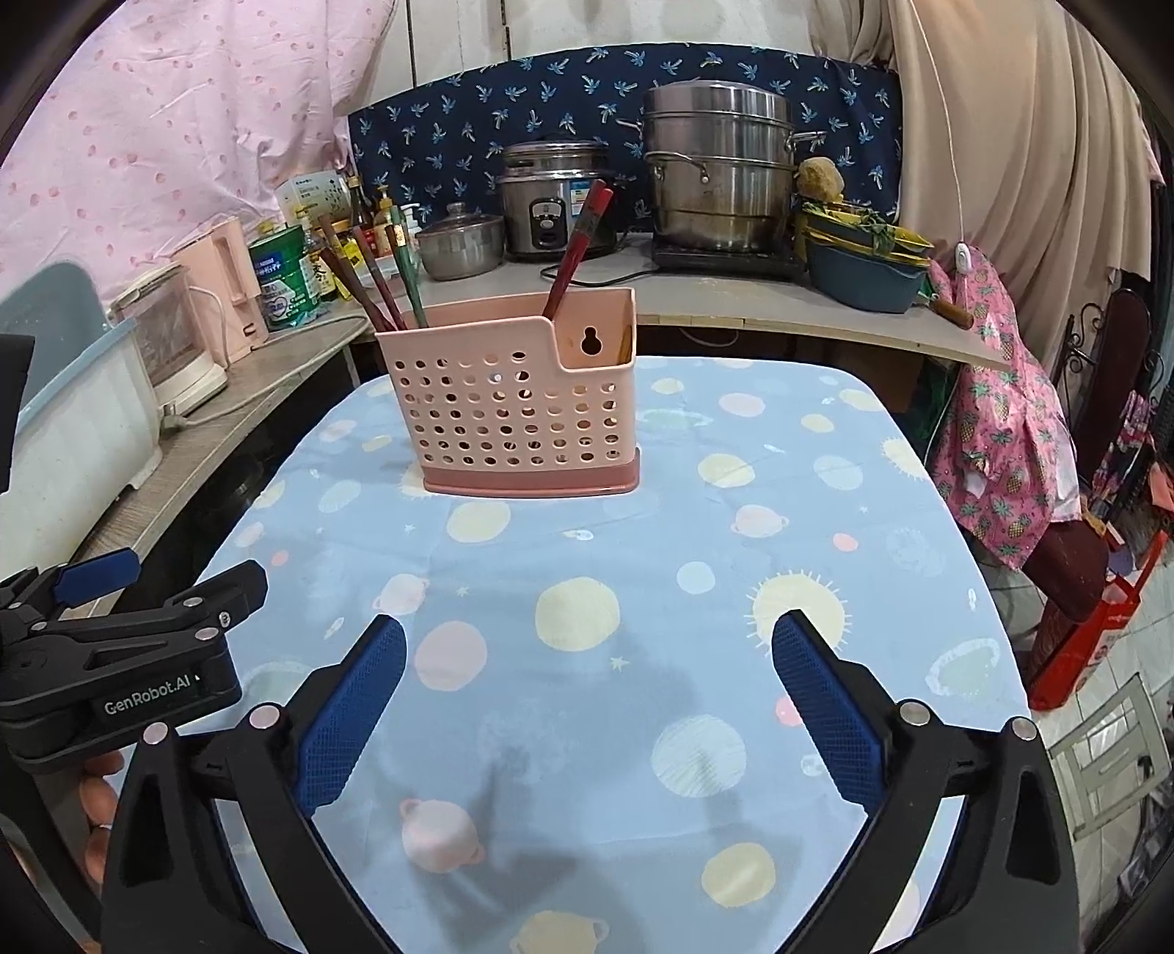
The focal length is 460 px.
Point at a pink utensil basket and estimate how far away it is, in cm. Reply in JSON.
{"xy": [511, 402], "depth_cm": 31.2}
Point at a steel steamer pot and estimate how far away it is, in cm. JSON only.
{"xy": [719, 144], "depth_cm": 55.8}
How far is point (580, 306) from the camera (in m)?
0.321
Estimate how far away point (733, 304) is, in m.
0.607
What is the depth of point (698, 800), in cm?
18.3
